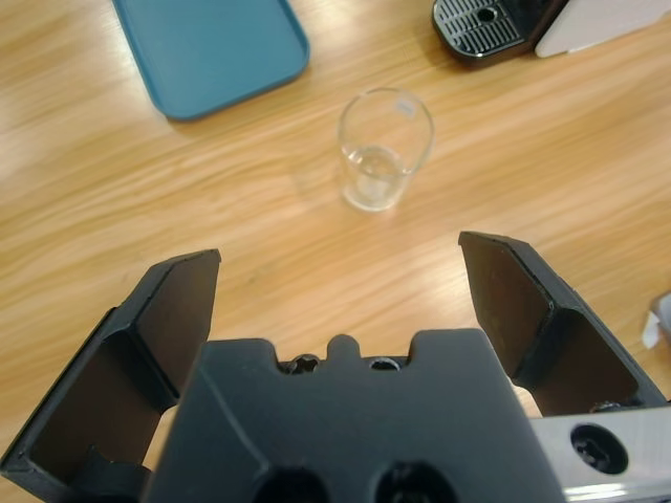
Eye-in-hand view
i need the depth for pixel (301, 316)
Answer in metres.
Roughly 0.290 m.

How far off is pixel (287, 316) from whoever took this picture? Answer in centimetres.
That's 29.0 cm.

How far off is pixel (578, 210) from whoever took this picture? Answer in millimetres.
It's 308 mm away.

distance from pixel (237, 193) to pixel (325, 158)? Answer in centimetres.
About 9.4 cm, straight-line.

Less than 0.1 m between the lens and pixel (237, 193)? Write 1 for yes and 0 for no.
0

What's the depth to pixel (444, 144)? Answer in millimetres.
About 316 mm.

